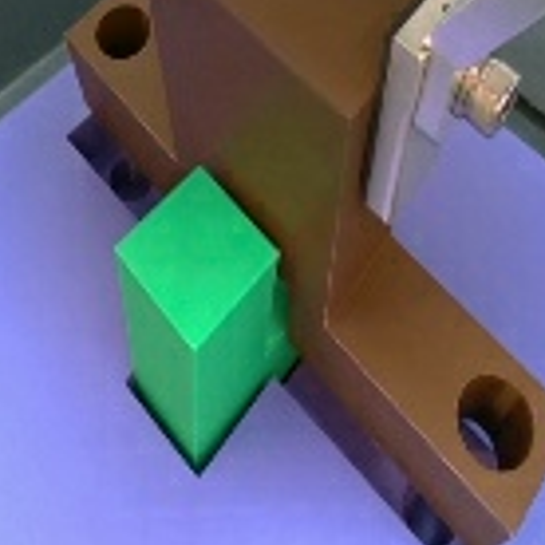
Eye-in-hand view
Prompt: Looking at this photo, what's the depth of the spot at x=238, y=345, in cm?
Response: 16.5 cm.

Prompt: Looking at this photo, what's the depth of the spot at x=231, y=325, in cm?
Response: 15.4 cm.

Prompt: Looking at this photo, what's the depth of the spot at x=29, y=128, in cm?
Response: 23.5 cm.

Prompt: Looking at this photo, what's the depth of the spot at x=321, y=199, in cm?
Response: 13.4 cm.

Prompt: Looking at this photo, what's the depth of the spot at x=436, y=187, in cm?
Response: 24.2 cm.

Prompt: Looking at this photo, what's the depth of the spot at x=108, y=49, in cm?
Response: 22.3 cm.

